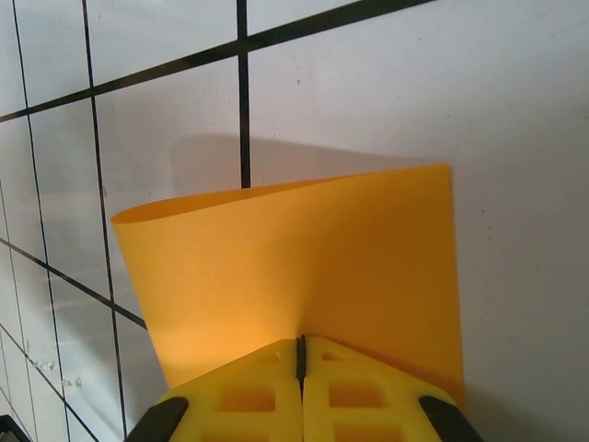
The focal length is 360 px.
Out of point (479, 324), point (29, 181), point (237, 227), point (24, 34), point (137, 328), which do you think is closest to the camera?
point (479, 324)

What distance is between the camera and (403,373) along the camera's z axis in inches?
2.78

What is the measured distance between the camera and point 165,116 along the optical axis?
0.12 metres

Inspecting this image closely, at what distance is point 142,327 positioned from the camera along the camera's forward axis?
0.16 m

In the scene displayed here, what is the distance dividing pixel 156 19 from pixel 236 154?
5.9cm

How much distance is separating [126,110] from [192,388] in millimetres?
115

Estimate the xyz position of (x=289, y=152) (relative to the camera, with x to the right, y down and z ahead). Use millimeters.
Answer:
(-1, -18, 90)

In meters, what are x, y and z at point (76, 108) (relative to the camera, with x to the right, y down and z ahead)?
(-0.104, -0.056, 0.173)

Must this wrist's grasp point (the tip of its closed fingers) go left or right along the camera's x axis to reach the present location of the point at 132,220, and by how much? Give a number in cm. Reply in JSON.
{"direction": "left", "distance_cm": 5.0}

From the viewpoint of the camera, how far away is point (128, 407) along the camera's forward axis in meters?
0.18

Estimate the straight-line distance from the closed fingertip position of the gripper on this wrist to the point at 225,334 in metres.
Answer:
0.02

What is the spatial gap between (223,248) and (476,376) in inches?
2.47

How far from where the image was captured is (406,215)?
70mm

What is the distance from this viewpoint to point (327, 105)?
0.266ft

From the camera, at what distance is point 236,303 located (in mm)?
97

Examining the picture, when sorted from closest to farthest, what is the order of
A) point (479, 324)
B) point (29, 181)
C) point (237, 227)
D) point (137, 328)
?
point (479, 324)
point (237, 227)
point (137, 328)
point (29, 181)

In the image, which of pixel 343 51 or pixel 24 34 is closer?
pixel 343 51

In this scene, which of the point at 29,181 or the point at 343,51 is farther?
the point at 29,181

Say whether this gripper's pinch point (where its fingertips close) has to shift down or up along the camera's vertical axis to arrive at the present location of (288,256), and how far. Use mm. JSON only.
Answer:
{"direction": "up", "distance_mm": 27}

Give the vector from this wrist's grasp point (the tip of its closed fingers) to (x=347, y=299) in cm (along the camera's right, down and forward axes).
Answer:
(1.0, -1.8, -1.3)

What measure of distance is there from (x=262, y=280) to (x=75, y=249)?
15.7cm

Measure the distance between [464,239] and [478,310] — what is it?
13mm

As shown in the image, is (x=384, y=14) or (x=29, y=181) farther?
(x=29, y=181)

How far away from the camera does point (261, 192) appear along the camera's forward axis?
0.09 metres

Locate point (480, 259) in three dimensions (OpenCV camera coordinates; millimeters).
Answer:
(33, 6, 65)

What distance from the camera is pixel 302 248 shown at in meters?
0.08

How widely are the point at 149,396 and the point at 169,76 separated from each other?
0.14m
